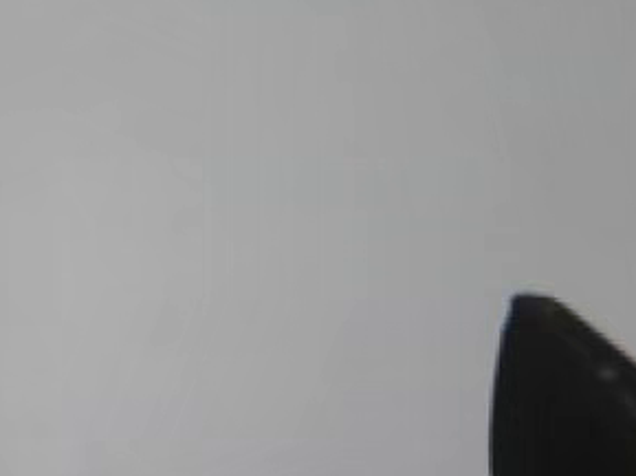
1. Where along the depth axis is the spot at pixel [423, 69], counting from the camera? No need to be exact. Spell it out.
forty-one centimetres
2. Is the spot at pixel [337, 25] nearer to the camera than the spot at pixel [221, 459], or the other way round?
the spot at pixel [221, 459]
3. The spot at pixel [221, 459] and the spot at pixel [337, 25]: distance? No need to be exact. Spell it out.
seventeen centimetres
4. What depth does the camera see the spot at pixel [181, 459] at? No need to be exact. Spell it out.
thirty-five centimetres
5. depth from camera for the spot at pixel [269, 258]
No need to be exact. Spell it out.
thirty-eight centimetres
6. Is distance camera to the spot at pixel [62, 338] smaller than 60 centimetres?
yes
7. I'm checking: the spot at pixel [223, 60] further than 20 centimetres from the camera?
yes
8. The spot at pixel [423, 69] is how far from the spot at pixel [223, 60]? No need to be exact. Spell it out.
eight centimetres
